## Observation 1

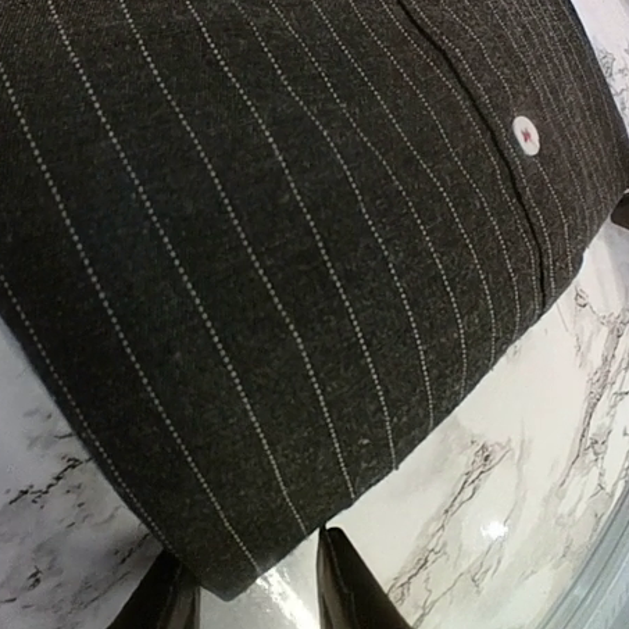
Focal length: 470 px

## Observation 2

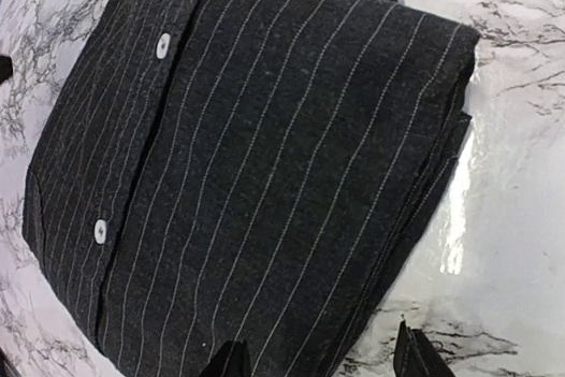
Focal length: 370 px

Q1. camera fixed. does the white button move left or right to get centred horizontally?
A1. right

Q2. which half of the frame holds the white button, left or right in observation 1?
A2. right

